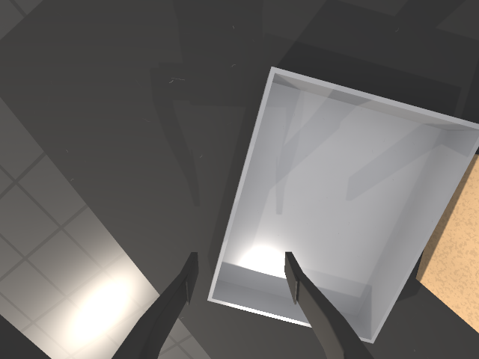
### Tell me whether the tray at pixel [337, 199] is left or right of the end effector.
Right, as far as I can tell.

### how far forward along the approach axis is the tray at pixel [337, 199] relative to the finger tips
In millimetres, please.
I'd say 33mm.

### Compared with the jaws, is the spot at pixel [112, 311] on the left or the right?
I'm going with left.

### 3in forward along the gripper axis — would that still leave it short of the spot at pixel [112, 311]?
No.

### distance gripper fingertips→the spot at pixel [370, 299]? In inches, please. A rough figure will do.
5in in a straight line.

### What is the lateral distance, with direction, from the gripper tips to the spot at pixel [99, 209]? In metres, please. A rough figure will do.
Best guess: 0.14m left.

